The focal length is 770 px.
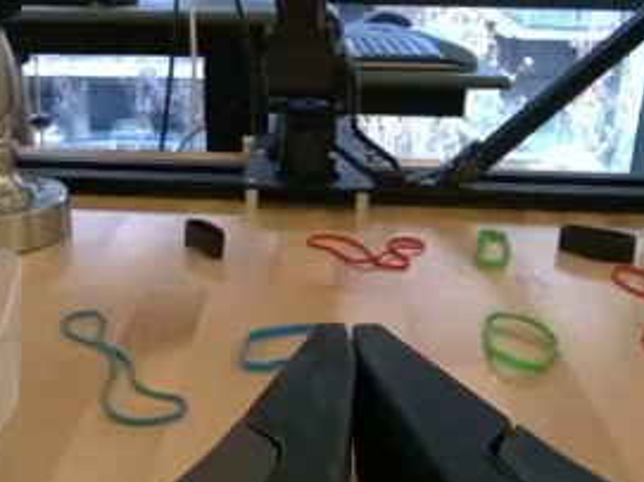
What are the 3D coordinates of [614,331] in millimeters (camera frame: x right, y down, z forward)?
(195, 61, 537)

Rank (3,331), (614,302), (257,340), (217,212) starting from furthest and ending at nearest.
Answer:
(217,212) > (614,302) > (257,340) > (3,331)

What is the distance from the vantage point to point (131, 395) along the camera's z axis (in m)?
0.426

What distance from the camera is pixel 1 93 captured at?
1.965ft

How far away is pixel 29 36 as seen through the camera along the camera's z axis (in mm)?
1130

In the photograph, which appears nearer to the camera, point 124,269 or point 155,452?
point 155,452

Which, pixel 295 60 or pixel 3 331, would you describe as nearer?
pixel 3 331

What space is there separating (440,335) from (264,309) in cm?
12.1

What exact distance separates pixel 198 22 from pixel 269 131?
1.259ft

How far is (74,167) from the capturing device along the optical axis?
0.789m

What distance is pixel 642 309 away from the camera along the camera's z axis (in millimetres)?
568

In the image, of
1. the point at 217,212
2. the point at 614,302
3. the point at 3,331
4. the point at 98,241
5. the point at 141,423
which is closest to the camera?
the point at 3,331

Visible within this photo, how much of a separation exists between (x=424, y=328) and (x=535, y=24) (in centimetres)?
267.0

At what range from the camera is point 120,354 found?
466mm

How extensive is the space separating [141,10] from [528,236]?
28.27 inches

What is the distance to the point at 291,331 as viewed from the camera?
0.510m

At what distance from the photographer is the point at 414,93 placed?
1.101 meters

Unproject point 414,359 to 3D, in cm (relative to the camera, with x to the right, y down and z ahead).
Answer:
(1.1, 1.4, 9.4)

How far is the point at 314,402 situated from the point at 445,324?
0.460 metres

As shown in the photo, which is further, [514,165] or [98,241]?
[514,165]

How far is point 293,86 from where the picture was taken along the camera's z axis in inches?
27.31

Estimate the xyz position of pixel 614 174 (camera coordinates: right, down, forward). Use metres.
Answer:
(0.296, -0.068, 0.812)

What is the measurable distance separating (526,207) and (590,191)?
0.220ft
